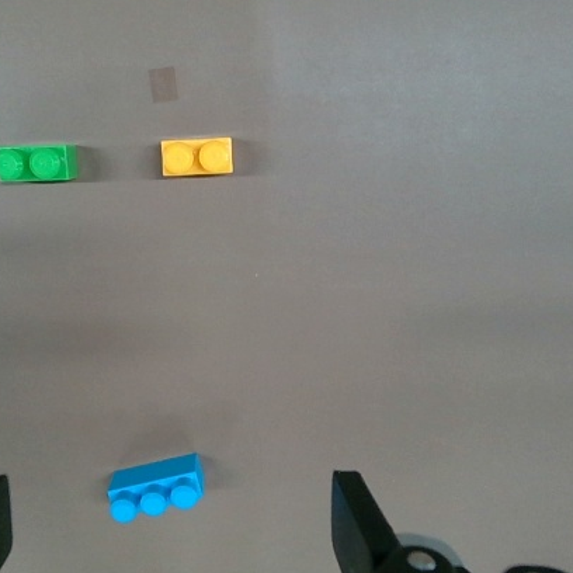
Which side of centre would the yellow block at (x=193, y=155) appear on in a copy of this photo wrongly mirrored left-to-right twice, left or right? Left
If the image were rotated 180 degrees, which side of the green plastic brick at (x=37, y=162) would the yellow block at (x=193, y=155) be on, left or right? Left
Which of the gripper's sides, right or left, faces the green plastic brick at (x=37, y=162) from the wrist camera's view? Left
